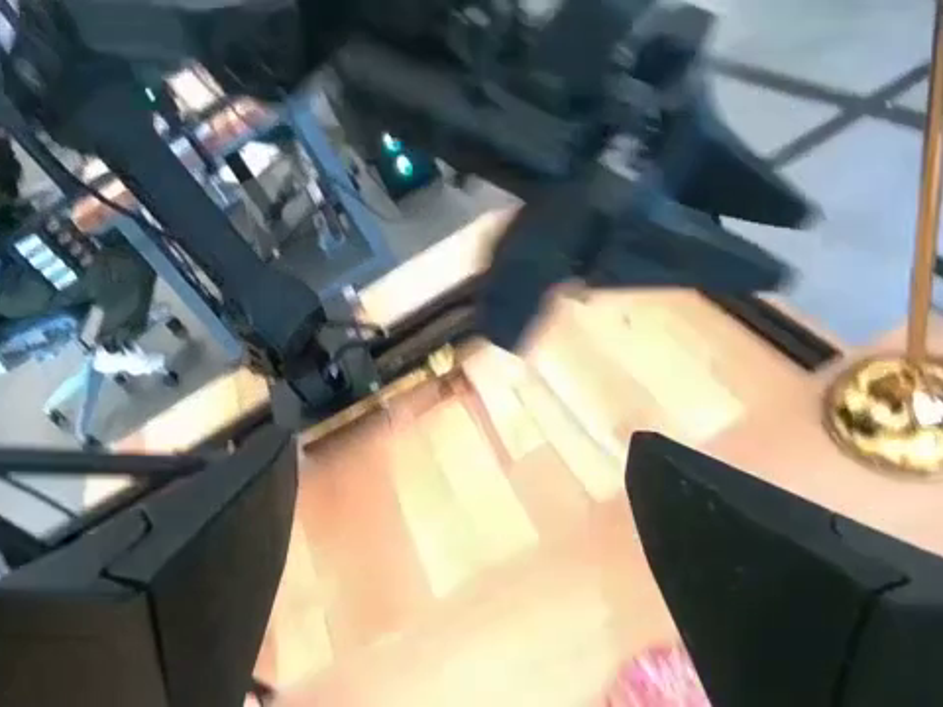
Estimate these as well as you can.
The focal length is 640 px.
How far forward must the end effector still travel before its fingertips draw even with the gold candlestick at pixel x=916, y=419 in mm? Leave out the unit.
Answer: 151
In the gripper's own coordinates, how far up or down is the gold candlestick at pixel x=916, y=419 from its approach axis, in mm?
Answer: down 68
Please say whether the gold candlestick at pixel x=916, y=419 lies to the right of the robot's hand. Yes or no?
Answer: yes
